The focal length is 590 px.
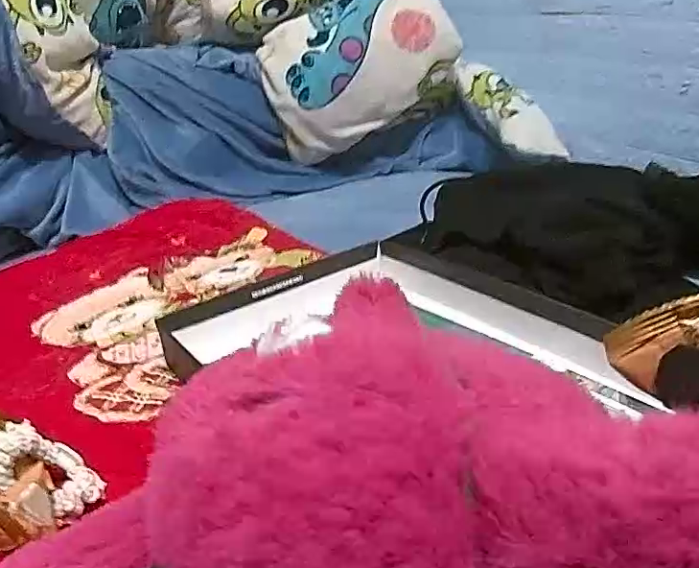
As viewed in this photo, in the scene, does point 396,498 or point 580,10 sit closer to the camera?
point 396,498

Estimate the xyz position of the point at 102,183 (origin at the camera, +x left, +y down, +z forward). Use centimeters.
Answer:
(38.7, -16.4, 85.5)

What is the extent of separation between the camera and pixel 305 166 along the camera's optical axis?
1.003m

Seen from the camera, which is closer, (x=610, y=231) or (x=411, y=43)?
(x=610, y=231)

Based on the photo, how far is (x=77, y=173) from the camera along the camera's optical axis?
33.53 inches

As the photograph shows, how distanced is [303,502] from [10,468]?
0.282 meters

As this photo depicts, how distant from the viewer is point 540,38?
3.323ft

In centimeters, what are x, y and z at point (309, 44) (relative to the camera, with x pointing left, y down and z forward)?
(7.4, -41.1, 94.6)

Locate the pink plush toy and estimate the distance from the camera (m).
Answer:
(444,518), 0.059 m

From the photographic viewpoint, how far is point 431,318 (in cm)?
44.1

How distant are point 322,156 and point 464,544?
97.1 centimetres

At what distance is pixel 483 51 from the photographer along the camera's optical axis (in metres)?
1.131

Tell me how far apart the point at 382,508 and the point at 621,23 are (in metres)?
1.040

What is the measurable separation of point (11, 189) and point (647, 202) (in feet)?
2.824

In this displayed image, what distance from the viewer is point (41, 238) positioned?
2.673ft

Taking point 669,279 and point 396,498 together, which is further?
point 669,279

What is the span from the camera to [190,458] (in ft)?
0.229

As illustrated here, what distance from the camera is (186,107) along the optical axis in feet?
3.094
